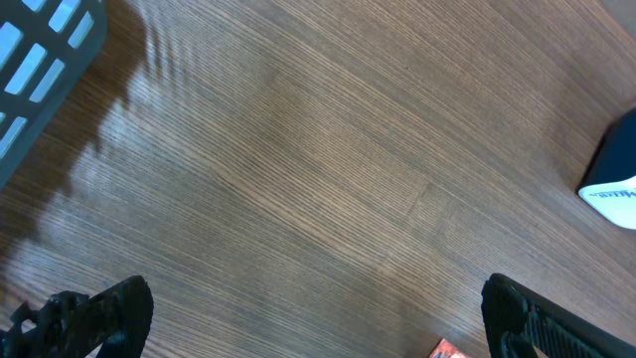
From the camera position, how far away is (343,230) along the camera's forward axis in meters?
0.273

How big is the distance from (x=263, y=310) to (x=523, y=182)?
278 millimetres

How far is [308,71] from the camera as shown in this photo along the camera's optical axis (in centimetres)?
26.7

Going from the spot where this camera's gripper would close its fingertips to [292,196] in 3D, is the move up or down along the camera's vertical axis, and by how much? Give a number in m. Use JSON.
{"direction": "up", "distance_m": 0.020}

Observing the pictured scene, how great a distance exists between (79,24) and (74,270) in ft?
0.526

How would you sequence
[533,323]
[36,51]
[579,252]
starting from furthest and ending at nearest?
[579,252]
[36,51]
[533,323]

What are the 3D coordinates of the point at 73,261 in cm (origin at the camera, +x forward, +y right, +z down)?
(22.1, -17.1, 5.6)

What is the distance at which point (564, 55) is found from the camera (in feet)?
1.118

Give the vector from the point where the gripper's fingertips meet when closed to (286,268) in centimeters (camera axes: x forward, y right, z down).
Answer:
(16.5, -2.5, 3.7)

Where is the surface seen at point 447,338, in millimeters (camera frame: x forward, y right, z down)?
(298, 119, 148)

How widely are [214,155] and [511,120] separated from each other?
285mm

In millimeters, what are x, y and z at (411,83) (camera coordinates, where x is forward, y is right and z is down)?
(292, 84, -88)

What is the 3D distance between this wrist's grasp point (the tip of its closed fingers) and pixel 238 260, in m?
0.169

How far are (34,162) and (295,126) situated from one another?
18.3cm

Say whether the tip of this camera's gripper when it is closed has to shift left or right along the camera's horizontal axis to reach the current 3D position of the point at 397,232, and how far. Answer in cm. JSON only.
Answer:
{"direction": "right", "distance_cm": 7.0}

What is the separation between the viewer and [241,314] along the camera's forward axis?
0.821 ft

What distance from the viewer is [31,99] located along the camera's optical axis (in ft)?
0.583

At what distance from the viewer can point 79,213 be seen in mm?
223

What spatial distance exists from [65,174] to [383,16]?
28.0cm

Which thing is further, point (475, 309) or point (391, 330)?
point (475, 309)

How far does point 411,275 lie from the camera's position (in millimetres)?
289

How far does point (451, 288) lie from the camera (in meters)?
0.299

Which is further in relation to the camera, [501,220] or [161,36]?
[501,220]

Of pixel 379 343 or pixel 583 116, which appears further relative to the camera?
pixel 583 116

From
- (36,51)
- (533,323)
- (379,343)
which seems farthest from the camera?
(379,343)

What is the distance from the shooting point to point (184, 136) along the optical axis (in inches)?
9.51

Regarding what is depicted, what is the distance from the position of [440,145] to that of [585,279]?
227 mm
